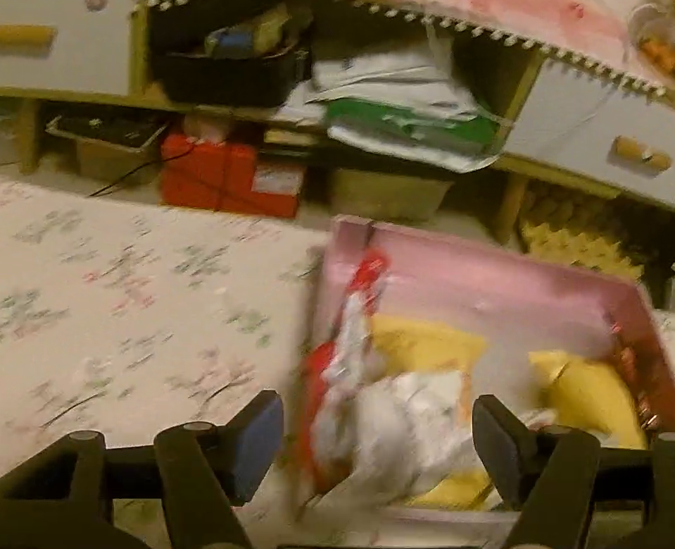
Where along the depth axis is the point at [633, 435], counting from the camera? Measure in cm.
=> 26.5
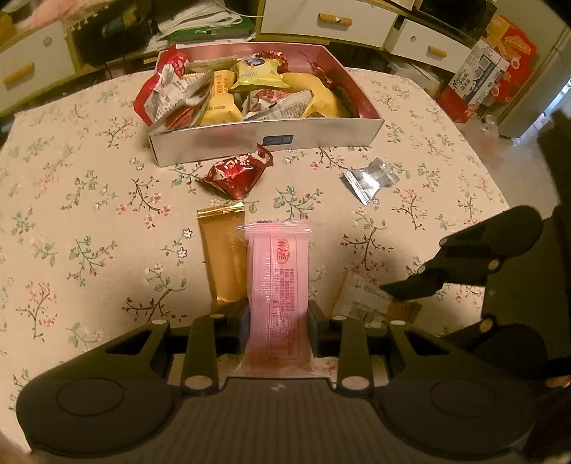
Where along the depth axis is the point at [425, 293], counting from the camera? Measure in cm.
=> 16.4
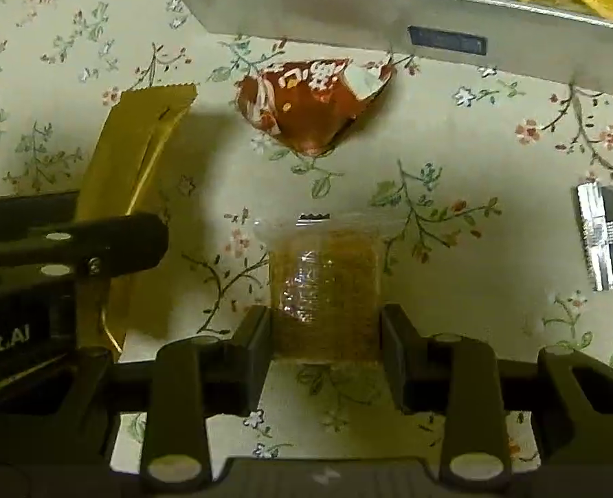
Where along the depth axis is the point at [218, 256], counting from the camera? Measure in cm.
=> 20.9
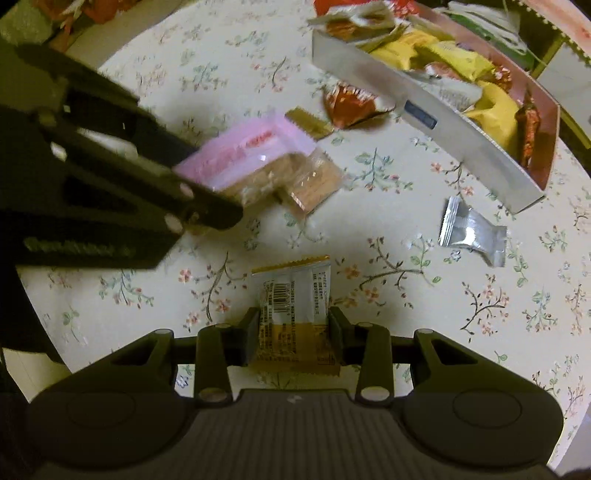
Where along the depth axis is the point at [450, 267], counting from the camera? Measure in cm.
=> 18.0
